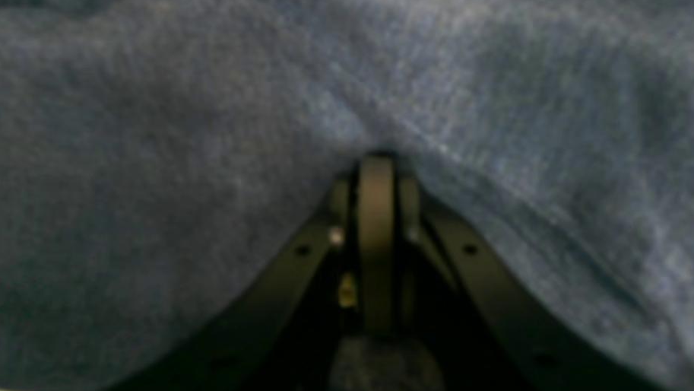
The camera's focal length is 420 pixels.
The 3D distance between the surface at [279, 304] and the t-shirt at [204, 88] comes to 3.3 in.
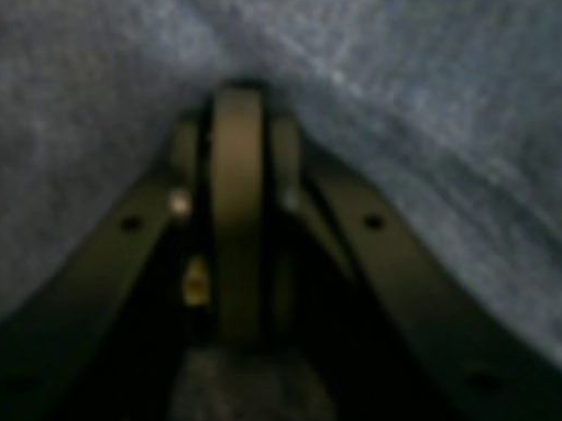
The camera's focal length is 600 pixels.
The 3D distance between the surface at [9, 340] and the surface at [166, 222] comes to 1.0 in.
